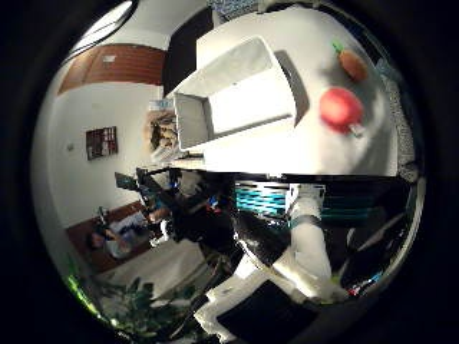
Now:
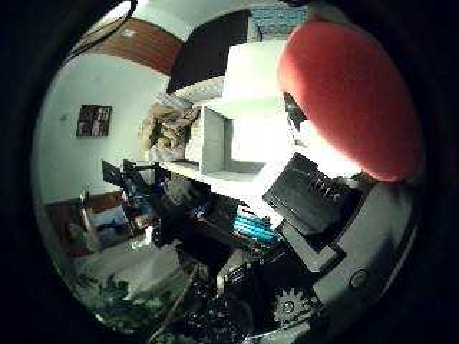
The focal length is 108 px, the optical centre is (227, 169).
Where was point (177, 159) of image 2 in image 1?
[182, 156]
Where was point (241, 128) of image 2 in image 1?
[217, 102]
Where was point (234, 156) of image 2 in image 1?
[217, 130]
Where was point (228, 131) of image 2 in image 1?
[207, 109]
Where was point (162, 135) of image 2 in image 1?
[163, 136]
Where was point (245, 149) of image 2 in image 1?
[225, 118]
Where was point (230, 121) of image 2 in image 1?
[206, 100]
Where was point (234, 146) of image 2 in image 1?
[214, 120]
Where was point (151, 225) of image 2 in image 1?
[164, 219]
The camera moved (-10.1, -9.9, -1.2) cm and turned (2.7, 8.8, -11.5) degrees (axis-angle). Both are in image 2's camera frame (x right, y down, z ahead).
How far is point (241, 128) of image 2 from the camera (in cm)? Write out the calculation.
Same point in image 1: (217, 102)
Lens distortion: too large to triangulate
Depth by eye ≈ 40.4 cm
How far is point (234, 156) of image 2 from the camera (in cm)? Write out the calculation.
Same point in image 1: (217, 130)
Lens distortion: small
Without the rotation = (217, 130) rotated by (-2.7, -8.8, 11.5) degrees = (208, 132)
Parallax in x = 208 - 234 = -26 px
Pixels from centre = 208 - 227 = -19 px
Depth = (focal length · move right - pixels from centre · move ahead) / parallax = (108 · (-10.1) - (-19) · (-1.2)) / (-26) = (-1090.8 - 22.8) / (-26) = -1113.6 / (-26) = 42.8 cm
